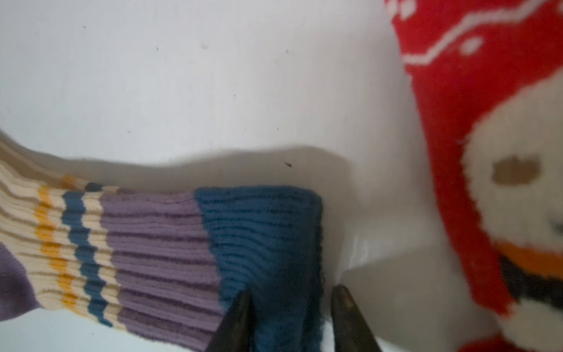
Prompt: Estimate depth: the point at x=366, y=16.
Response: 7.4 centimeters

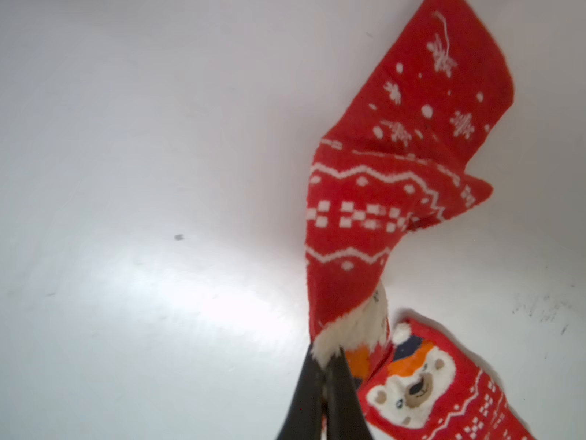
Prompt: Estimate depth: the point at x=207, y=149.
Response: 14.4 centimeters

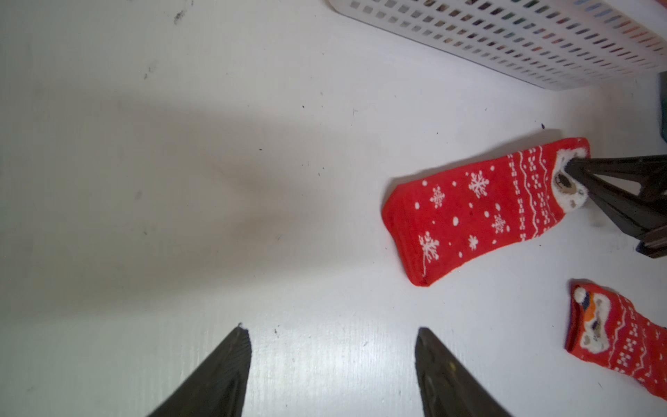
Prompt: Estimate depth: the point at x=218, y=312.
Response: 14.4 centimeters

